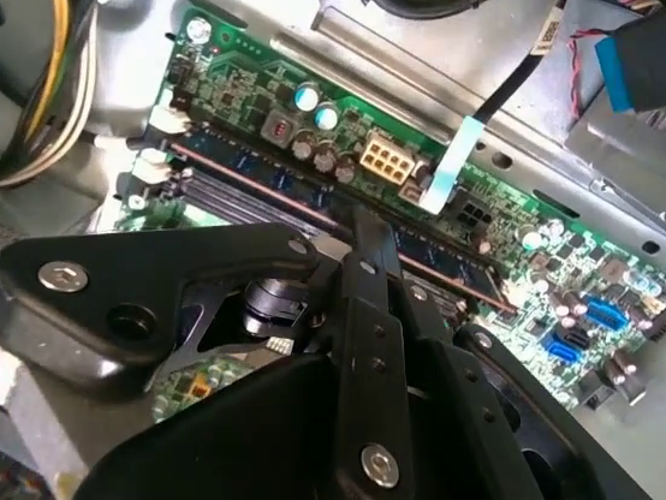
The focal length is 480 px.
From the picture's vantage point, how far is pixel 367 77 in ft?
0.599

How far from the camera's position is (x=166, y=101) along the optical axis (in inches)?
6.90

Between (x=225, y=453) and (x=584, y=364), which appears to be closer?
(x=225, y=453)

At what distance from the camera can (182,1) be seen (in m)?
0.170

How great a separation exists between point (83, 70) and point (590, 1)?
0.187 metres

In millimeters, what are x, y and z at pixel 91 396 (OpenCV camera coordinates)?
(-33, 20, 66)

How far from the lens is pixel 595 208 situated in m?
0.203

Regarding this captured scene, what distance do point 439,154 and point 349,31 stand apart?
57 millimetres

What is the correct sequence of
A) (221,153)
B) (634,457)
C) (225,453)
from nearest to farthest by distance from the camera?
(225,453), (221,153), (634,457)

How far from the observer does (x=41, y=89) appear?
0.177m

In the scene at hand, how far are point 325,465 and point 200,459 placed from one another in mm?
16

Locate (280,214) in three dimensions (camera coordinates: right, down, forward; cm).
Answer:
(-2.0, -1.3, 18.2)

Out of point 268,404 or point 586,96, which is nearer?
point 268,404

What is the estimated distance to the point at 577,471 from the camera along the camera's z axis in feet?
0.282

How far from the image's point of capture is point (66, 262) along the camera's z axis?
0.074 meters

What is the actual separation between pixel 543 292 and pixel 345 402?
17.0cm

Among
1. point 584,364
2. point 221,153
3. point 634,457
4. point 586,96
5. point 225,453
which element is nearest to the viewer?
point 225,453

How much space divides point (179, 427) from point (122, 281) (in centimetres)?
2.6

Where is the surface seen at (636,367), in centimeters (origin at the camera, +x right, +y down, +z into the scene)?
(14.5, 5.6, 22.0)

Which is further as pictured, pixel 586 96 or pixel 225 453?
pixel 586 96

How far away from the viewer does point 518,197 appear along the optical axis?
0.192 metres

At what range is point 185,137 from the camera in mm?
160

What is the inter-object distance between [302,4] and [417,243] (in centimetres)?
9.5
